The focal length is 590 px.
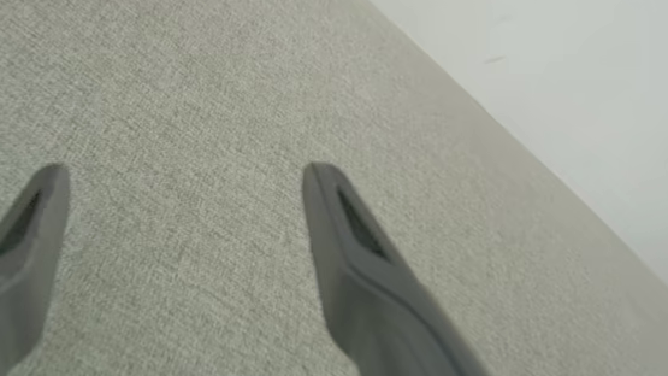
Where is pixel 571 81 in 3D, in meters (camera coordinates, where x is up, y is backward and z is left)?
(0.110, -0.668, -0.234)

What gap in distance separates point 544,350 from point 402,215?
0.320ft

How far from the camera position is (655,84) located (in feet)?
2.19

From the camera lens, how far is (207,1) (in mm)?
237

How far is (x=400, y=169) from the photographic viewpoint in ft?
0.94

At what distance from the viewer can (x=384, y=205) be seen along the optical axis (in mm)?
259

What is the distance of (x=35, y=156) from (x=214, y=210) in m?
0.06

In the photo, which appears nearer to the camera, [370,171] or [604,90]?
[370,171]

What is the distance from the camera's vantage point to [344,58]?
309 millimetres

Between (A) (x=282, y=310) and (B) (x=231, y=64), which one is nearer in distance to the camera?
(A) (x=282, y=310)

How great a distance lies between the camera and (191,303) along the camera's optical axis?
0.545 feet

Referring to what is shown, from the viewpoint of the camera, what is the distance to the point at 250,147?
0.693 ft

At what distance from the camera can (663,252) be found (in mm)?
816

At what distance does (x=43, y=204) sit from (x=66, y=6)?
4.59 inches

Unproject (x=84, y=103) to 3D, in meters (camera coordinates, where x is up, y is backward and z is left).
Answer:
(0.025, -0.164, 0.074)

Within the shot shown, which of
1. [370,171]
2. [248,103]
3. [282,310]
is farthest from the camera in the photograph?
[370,171]

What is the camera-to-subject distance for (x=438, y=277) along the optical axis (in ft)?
0.86

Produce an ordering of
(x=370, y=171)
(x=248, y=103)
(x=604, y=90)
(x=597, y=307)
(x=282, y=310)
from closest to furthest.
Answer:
(x=282, y=310)
(x=248, y=103)
(x=370, y=171)
(x=597, y=307)
(x=604, y=90)

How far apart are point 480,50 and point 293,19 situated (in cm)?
39.4

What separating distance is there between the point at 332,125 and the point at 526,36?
0.43m

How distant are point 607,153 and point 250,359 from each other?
0.64 metres

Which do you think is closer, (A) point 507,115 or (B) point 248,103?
(B) point 248,103

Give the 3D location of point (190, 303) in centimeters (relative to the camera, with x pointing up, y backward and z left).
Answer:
(-3.3, -16.6, 4.0)
